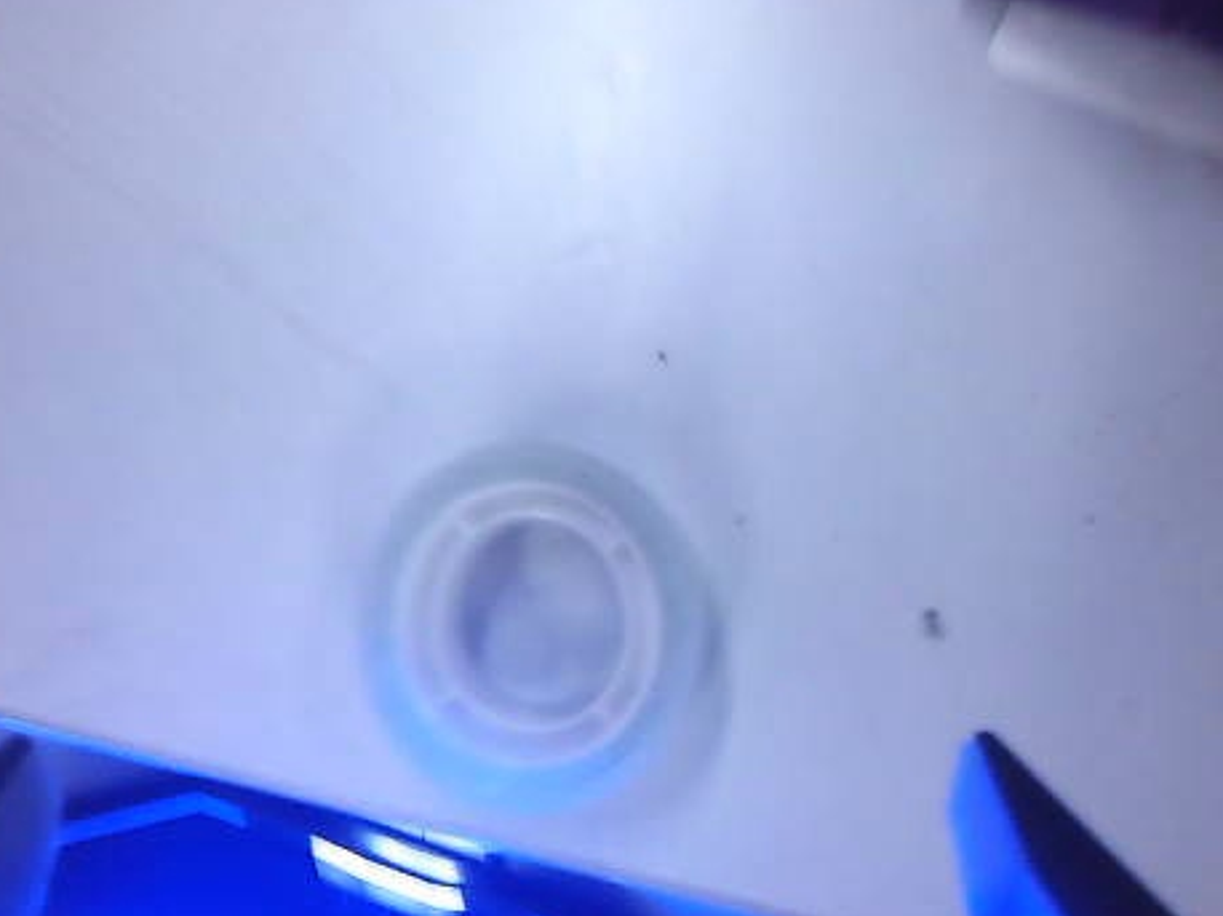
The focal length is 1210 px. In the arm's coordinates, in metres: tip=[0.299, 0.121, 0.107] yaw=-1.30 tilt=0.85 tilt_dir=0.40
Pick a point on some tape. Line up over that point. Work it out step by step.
Tape: pixel (530, 631)
Where the gripper would land: (641, 705)
Error right in the image ≈ -0.016 m
Error up in the image ≈ 0.009 m
Image right, in the arm's axes = (cos(yaw), sin(yaw)) = (cos(-1.30), sin(-1.30)) = (0.267, -0.964)
Image up, in the arm's axes = (-sin(yaw), cos(yaw)) = (0.964, 0.267)
Move = error right * image right + error up * image up = -0.016 * (0.267, -0.964) + 0.009 * (0.964, 0.267) = (0.004, 0.018) m
Target = tip + move = (0.299, 0.121) + (0.004, 0.018) = (0.303, 0.139) m
Length of the move = sqrt(0.004^2 + 0.018^2) = 0.018 m
Lined up before the move (within 0.02 m)? 0.018 < 0.02, so yes
